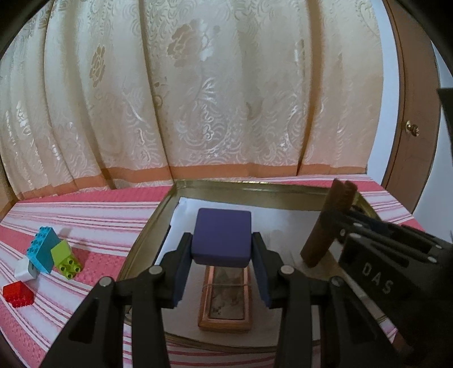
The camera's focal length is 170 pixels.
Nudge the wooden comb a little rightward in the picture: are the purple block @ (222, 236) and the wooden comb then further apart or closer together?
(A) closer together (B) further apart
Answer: B
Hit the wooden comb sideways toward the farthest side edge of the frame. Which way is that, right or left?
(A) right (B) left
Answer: B
